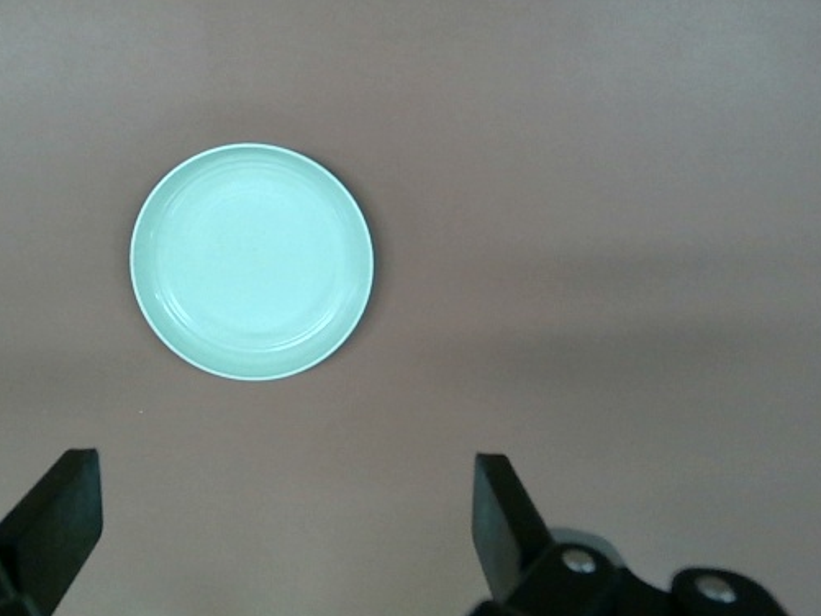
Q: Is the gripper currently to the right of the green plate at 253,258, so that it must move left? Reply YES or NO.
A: YES
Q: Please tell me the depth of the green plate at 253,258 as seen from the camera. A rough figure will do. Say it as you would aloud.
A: five hundred thirty-four millimetres
